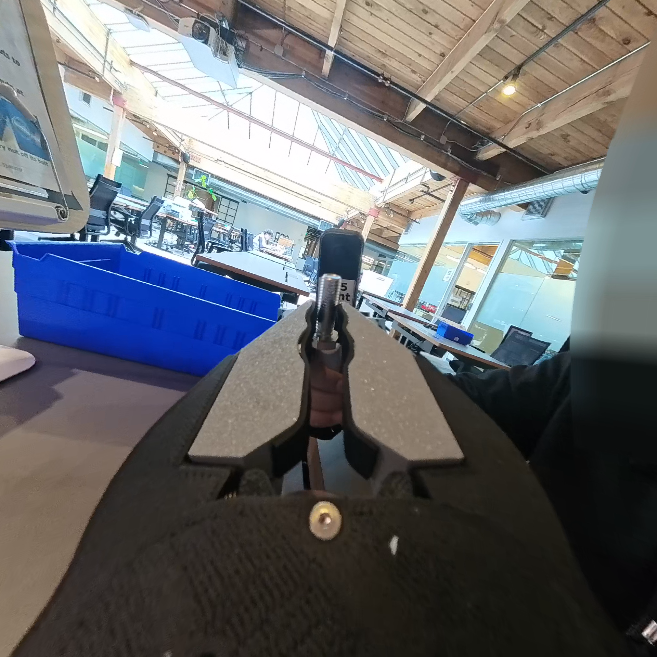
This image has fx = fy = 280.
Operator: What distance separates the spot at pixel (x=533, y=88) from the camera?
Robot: approx. 289.9 cm
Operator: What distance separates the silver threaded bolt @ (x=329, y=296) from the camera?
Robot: approx. 12.9 cm
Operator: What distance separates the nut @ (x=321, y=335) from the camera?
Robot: approx. 13.7 cm
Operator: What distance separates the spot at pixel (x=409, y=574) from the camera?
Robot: approx. 4.4 cm
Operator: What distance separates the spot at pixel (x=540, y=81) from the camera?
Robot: approx. 280.4 cm
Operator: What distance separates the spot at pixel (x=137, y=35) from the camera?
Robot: approx. 397.0 cm
